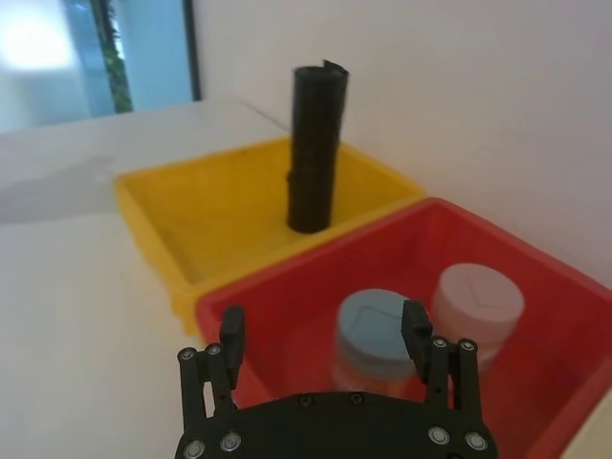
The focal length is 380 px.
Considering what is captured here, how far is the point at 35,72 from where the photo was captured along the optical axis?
1.928 meters

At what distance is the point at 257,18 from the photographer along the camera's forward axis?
61.3cm

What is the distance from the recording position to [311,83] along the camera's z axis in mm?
313

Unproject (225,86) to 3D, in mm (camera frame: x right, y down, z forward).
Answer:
(-168, -295, 781)

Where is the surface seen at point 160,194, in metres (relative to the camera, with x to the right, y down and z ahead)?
(-0.146, -0.034, 0.377)

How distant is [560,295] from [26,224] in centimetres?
50.6

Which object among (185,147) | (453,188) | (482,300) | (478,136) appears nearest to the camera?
(482,300)

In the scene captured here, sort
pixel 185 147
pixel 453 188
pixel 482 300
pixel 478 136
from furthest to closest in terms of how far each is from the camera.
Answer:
1. pixel 185 147
2. pixel 453 188
3. pixel 478 136
4. pixel 482 300

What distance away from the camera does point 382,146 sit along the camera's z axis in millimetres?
483

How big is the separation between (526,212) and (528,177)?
3.5 centimetres

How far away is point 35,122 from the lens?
6.724 feet

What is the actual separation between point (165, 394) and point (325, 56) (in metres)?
0.449

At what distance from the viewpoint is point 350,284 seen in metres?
0.321

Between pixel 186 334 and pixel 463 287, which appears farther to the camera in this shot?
pixel 186 334

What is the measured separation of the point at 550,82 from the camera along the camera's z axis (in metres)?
0.312

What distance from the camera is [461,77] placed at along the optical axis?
371 mm

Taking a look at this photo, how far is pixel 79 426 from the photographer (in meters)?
0.237

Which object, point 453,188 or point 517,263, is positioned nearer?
point 517,263

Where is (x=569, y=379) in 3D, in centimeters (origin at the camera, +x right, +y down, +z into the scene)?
(19.5, 11.2, 27.7)

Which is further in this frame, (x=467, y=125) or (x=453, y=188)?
(x=453, y=188)

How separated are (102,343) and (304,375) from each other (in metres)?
0.156

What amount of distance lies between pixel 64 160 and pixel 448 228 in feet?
1.649

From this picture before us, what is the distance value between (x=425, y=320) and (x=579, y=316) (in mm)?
185
